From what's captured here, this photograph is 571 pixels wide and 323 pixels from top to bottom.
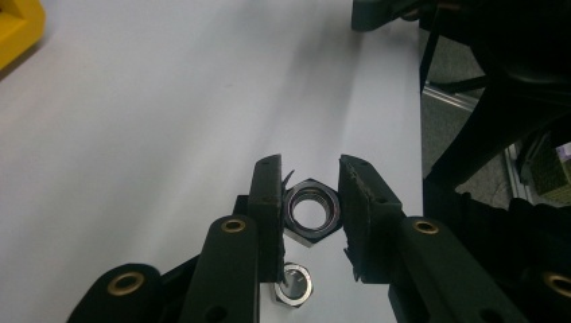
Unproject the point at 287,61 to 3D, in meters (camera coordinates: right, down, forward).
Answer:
(0.002, -0.087, 0.254)

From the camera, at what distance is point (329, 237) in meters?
0.185

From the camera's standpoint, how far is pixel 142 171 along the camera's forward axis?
177 millimetres

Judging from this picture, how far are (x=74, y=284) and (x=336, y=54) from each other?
0.256 meters

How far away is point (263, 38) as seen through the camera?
10.26 inches

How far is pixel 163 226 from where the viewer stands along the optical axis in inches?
6.51

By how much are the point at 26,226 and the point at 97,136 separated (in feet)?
0.200

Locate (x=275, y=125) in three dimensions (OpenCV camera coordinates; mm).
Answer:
(-7, -27, 217)

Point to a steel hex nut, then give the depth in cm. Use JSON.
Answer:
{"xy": [310, 214], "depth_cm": 18.9}

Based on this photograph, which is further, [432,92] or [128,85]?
[432,92]

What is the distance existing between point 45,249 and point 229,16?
0.223 meters

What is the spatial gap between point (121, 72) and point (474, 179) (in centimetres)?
127.9

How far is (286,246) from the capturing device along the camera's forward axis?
176 millimetres

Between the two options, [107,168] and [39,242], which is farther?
[107,168]

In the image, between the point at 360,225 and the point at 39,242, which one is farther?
the point at 39,242

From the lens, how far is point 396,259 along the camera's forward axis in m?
0.071

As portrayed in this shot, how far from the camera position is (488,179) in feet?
3.814

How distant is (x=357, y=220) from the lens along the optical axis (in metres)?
0.080
